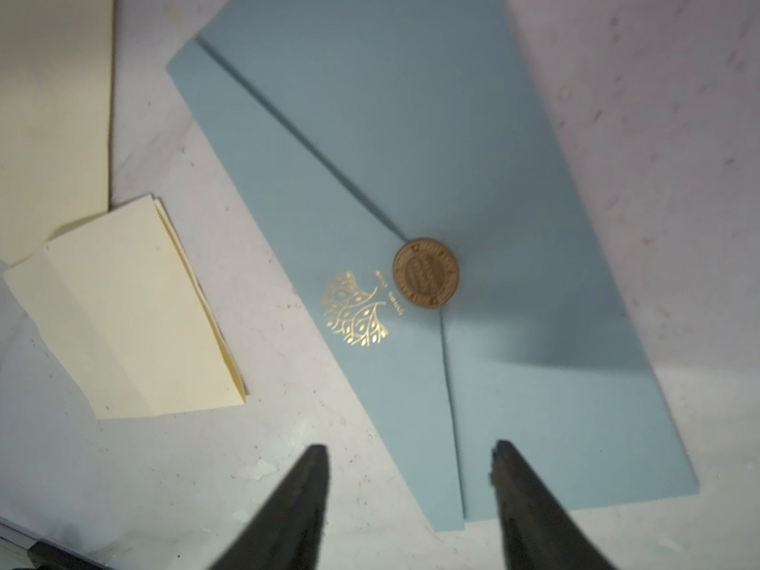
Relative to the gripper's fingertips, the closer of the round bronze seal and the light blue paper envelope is the round bronze seal.
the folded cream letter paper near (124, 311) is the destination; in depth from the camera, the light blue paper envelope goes farther
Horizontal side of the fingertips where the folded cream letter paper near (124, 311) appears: left
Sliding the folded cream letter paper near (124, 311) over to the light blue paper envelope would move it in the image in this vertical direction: up.
